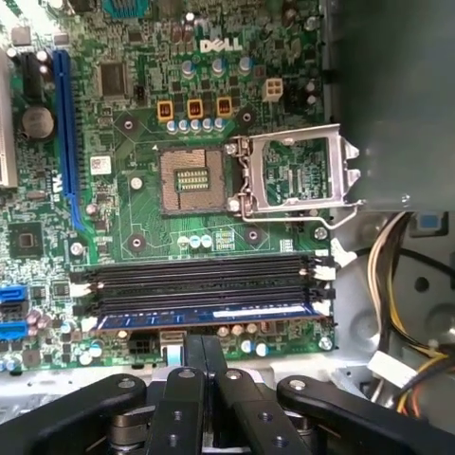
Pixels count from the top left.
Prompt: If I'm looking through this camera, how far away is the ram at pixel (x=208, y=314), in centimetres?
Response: About 22.9 centimetres.

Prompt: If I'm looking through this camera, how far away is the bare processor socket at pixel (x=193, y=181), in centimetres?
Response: About 23.9 centimetres.

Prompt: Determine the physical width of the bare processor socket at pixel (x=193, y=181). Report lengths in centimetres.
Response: About 3.9 centimetres.

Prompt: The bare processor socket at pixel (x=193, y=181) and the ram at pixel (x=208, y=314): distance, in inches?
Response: About 3.3 inches.

